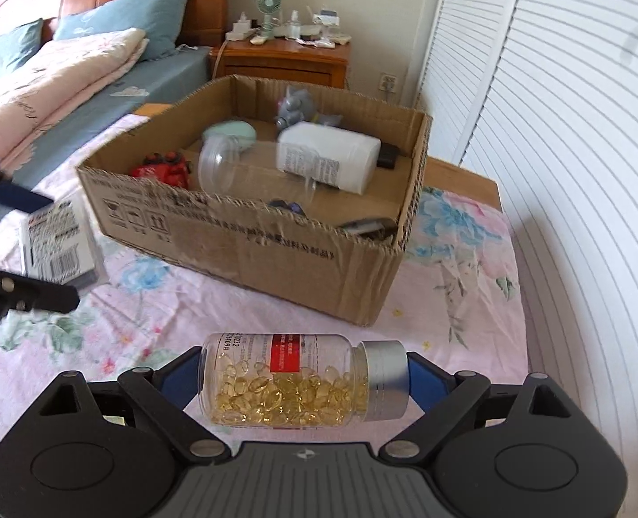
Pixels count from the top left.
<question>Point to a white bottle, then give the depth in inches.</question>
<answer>[325, 157], 11 inches</answer>
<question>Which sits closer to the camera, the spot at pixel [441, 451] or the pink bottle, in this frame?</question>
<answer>I'd need a view that shows the pink bottle, and this one doesn't.</answer>
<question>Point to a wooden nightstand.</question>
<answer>[281, 62]</answer>
